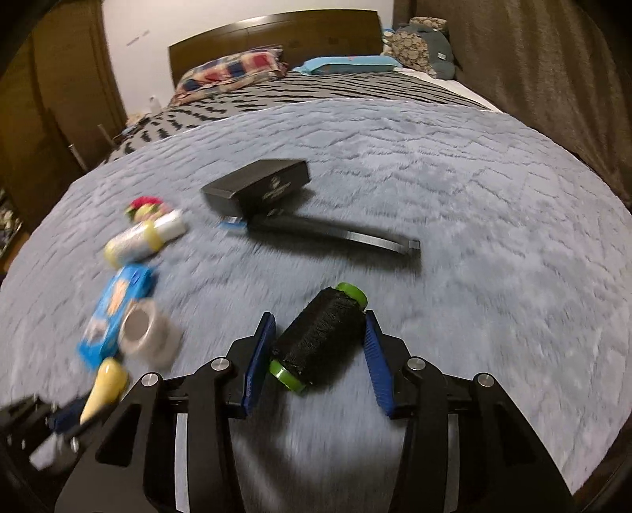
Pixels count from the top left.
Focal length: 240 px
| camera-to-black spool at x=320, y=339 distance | 9.4 cm |
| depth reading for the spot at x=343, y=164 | 23.9 cm |
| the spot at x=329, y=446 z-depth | 8.0 cm |
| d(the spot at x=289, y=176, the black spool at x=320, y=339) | 12.8 cm |
